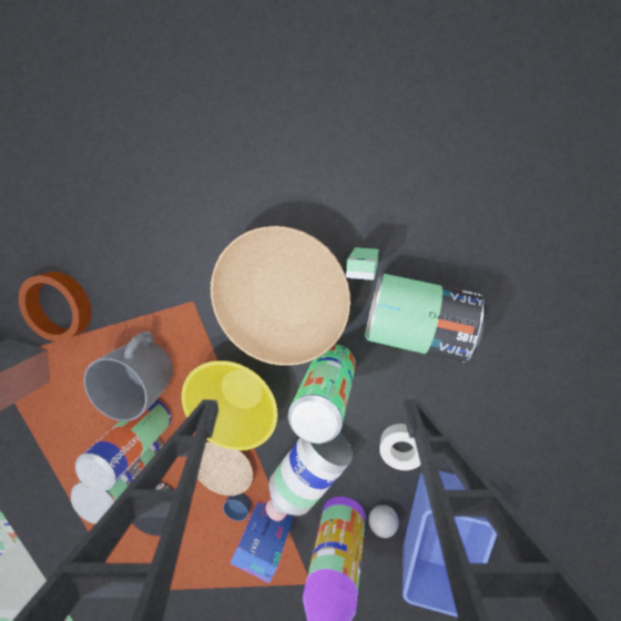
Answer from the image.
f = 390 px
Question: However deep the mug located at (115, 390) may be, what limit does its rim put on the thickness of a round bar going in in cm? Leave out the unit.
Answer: 8.6

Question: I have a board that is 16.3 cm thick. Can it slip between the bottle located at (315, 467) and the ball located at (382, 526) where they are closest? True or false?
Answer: false

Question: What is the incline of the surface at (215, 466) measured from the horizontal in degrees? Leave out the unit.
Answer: 0

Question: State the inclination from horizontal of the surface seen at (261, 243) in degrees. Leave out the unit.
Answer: 45

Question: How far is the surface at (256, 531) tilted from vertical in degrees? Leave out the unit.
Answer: 0

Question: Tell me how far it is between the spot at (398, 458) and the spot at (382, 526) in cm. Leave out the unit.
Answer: 9.7

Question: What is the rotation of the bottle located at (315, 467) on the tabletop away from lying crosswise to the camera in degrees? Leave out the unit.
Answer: 59

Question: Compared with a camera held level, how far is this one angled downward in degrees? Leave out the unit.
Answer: 68

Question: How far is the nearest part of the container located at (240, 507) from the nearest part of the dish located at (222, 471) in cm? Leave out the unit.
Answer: 0.6

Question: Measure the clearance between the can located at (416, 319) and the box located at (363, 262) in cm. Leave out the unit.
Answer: 0.7

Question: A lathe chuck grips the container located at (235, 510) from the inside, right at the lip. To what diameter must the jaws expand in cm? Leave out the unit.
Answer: 3.8

